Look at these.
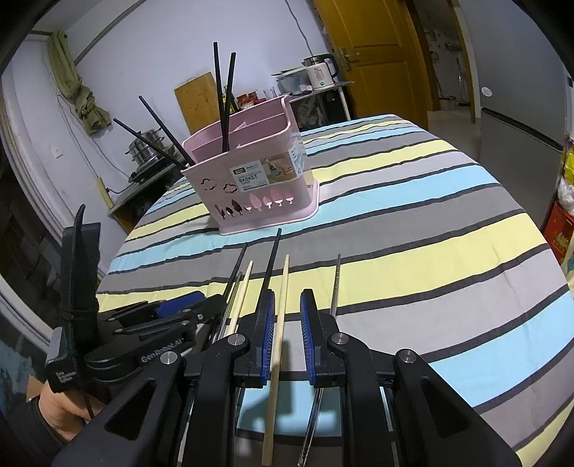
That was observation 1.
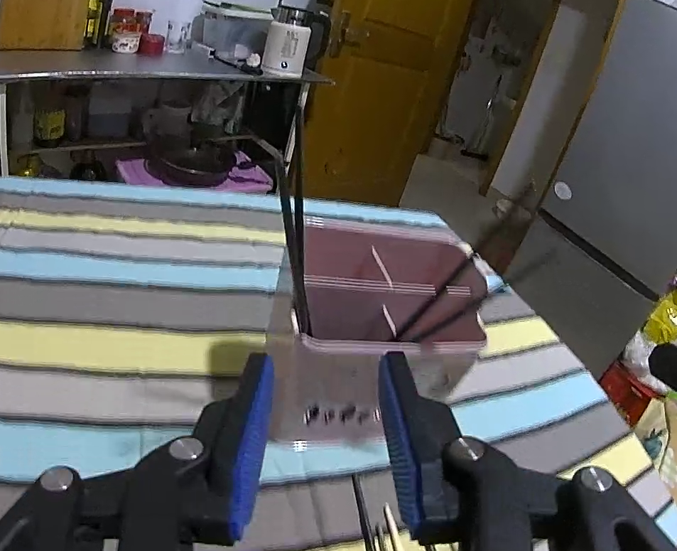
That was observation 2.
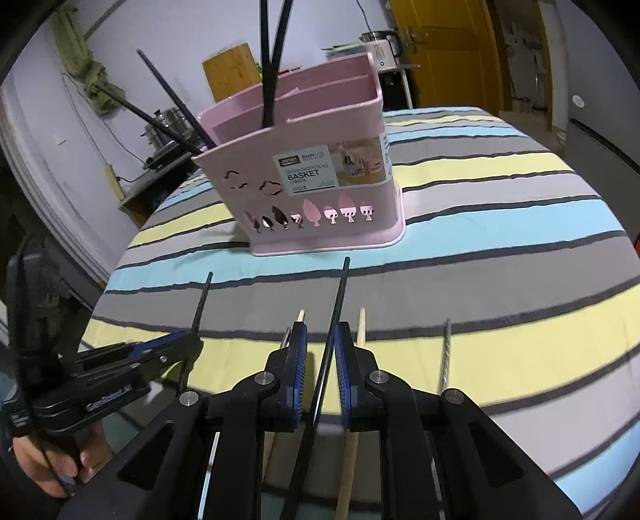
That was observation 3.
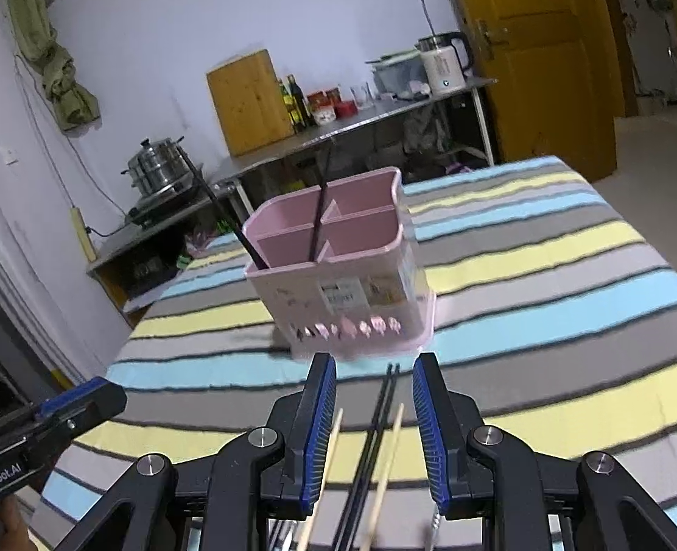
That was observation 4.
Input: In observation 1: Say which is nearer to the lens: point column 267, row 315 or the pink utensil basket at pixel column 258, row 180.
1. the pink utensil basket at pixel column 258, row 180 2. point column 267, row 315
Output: 2. point column 267, row 315
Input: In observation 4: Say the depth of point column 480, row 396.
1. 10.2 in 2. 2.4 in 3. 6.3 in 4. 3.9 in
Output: 1. 10.2 in
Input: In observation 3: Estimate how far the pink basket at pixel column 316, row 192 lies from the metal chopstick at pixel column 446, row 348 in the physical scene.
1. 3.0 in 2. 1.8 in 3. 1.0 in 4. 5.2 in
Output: 4. 5.2 in
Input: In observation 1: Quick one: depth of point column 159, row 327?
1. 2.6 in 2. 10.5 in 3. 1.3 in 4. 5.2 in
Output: 4. 5.2 in
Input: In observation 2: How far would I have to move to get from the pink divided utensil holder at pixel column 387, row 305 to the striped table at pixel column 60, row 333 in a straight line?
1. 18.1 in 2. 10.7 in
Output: 2. 10.7 in
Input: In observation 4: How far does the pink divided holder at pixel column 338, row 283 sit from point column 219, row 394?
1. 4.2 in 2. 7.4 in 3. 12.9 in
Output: 2. 7.4 in
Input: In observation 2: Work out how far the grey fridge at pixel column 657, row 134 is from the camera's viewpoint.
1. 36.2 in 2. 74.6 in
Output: 1. 36.2 in
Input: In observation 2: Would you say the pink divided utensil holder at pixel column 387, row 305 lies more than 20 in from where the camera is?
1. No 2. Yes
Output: 1. No
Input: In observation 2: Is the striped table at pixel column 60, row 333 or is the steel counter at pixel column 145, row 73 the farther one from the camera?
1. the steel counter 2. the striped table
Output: 1. the steel counter
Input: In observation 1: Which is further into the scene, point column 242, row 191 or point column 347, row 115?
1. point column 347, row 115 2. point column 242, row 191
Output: 1. point column 347, row 115
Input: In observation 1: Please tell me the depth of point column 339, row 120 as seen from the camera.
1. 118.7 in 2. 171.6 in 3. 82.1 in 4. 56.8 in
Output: 4. 56.8 in
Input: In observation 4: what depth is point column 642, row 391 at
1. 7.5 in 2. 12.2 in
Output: 1. 7.5 in
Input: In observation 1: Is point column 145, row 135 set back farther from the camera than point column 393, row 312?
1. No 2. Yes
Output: 2. Yes
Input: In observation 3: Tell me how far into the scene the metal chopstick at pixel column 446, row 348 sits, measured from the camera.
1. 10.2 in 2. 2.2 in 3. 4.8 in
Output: 3. 4.8 in
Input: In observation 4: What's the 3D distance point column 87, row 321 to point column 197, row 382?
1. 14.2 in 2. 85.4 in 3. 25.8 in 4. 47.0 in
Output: 4. 47.0 in
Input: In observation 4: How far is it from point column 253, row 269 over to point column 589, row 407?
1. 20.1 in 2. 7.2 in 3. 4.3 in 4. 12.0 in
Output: 4. 12.0 in
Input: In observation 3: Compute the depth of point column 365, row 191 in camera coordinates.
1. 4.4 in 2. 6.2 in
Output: 2. 6.2 in
